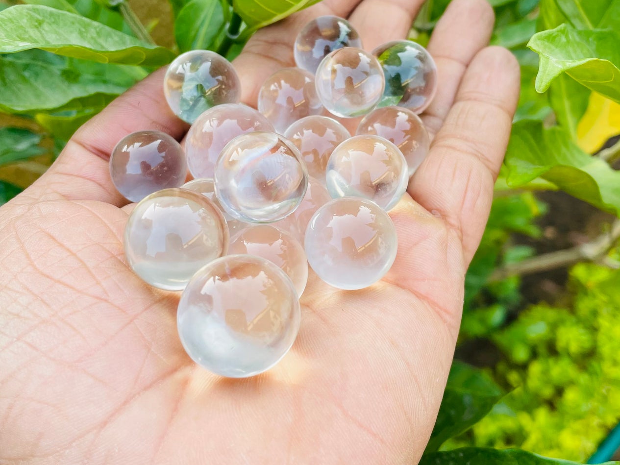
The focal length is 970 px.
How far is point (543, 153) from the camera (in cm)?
19.0
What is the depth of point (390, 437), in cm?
15.6
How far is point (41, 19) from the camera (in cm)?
15.8
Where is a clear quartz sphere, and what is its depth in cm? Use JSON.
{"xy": [239, 316], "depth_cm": 14.7}
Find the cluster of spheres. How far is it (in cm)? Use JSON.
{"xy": [274, 187], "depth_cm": 16.7}
